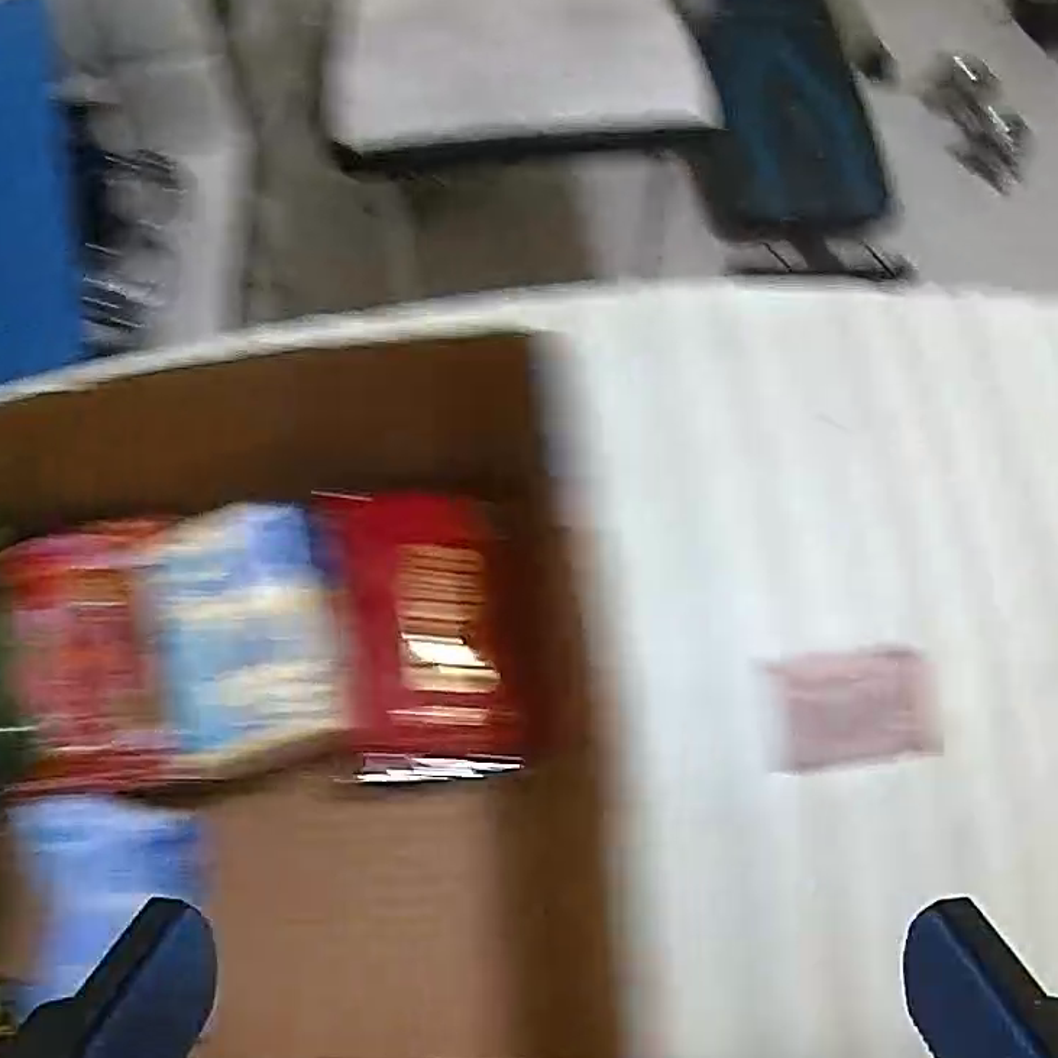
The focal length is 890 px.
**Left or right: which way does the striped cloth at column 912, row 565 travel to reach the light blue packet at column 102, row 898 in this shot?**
left

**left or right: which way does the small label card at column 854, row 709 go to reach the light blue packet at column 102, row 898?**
left

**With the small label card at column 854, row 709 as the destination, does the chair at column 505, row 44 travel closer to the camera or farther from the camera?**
closer

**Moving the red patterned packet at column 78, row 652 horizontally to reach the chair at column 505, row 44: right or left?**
right

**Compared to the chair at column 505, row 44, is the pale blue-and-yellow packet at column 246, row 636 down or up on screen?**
down

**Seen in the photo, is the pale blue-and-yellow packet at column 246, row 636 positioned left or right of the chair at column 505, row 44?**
left

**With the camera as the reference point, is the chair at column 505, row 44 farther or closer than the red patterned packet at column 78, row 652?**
farther

